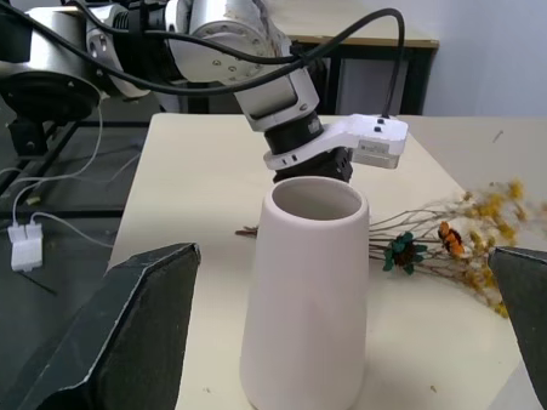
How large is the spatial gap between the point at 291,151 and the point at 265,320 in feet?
0.535

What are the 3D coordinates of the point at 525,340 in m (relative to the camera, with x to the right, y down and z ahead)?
(0.048, 0.026, 0.087)

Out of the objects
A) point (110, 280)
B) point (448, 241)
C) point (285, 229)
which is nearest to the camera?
point (110, 280)

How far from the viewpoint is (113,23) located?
14.31 inches

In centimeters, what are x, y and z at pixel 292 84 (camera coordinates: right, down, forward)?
(1.5, -9.2, 36.7)

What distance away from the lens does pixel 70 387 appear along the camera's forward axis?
57 mm

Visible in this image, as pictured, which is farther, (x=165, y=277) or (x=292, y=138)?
(x=292, y=138)

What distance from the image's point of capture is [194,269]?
10.0 cm

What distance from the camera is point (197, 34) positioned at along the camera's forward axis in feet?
1.120

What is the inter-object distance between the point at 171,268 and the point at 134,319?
0.018 metres

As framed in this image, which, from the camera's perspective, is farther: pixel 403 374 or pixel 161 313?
pixel 403 374

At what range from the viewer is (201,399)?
307mm

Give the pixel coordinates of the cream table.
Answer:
(206, 181)

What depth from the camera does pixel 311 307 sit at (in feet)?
0.844

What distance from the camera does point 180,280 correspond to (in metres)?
0.090

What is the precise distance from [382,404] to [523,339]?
0.806 feet

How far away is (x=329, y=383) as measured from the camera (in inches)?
10.93

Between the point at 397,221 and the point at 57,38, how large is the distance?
1.165ft
